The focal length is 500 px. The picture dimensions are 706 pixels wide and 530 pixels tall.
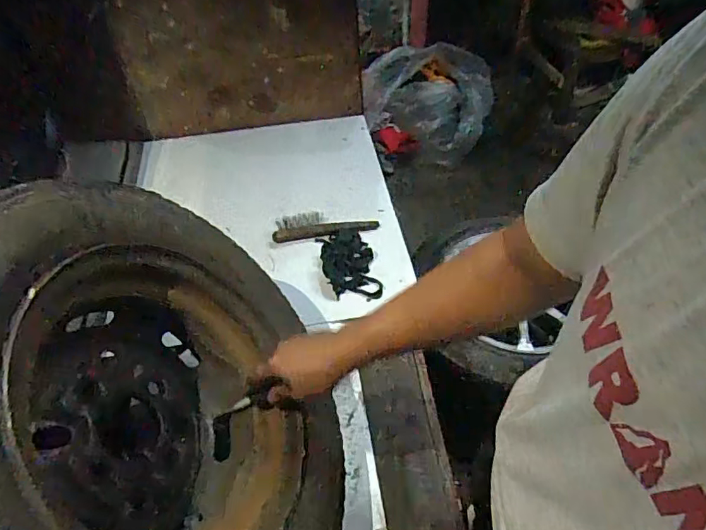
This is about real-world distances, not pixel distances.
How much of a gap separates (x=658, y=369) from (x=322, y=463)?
18.08 inches

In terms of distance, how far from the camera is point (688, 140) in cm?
22.0

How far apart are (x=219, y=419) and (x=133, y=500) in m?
0.120

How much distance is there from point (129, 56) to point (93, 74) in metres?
0.090

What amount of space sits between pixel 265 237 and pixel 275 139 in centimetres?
30.4

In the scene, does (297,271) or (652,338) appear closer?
(652,338)

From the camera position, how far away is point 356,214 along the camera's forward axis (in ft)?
3.361

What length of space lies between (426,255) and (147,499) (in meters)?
0.971

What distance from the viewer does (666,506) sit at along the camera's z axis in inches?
9.12

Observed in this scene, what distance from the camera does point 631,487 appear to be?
250 mm

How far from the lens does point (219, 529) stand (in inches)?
20.42

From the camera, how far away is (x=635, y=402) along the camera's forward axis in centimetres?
23.5

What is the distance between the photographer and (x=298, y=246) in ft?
3.190

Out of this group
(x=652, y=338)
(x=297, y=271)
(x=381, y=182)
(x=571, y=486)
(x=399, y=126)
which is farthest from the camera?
(x=399, y=126)

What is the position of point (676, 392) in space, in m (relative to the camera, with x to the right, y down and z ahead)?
(0.136, 0.054, 0.213)

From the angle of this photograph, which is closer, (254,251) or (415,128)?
(254,251)

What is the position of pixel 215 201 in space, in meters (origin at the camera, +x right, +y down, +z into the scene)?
(-0.281, -0.130, 1.025)

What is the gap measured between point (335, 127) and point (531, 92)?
116.6cm

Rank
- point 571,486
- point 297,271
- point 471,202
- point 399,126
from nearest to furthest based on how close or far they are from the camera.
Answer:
point 571,486, point 297,271, point 399,126, point 471,202

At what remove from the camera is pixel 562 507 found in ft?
1.021

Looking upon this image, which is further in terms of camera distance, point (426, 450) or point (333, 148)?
point (333, 148)

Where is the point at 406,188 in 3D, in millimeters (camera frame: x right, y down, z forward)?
(217, -317, 2075)

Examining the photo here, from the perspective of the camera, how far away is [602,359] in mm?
256
